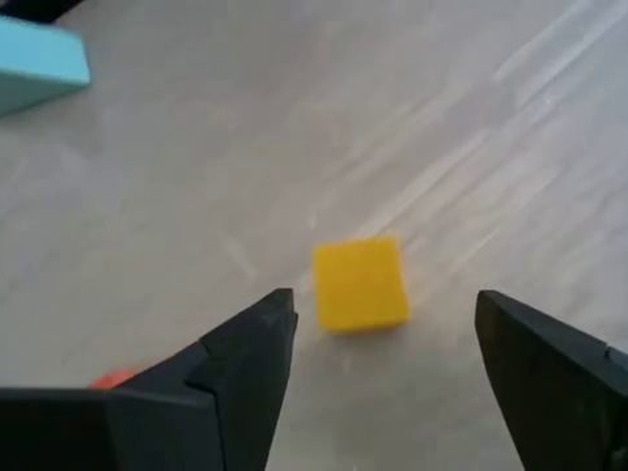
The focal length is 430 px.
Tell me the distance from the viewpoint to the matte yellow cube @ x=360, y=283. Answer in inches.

roughly 5.8 inches

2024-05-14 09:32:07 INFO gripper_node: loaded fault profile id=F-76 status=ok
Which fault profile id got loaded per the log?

F-76

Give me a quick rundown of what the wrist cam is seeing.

The camera looks down at a grayish, slightly shiny surface with a yellow block sitting between two dark gripper fingers. Part of a light blue block-like object shows at the top left, next to something black. A bit of something red-orange peeks out from behind the left finger.

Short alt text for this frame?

Gripper fingers around a yellow block

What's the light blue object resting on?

It appears to be resting on the grayish surface.

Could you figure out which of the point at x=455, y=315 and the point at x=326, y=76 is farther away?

the point at x=326, y=76

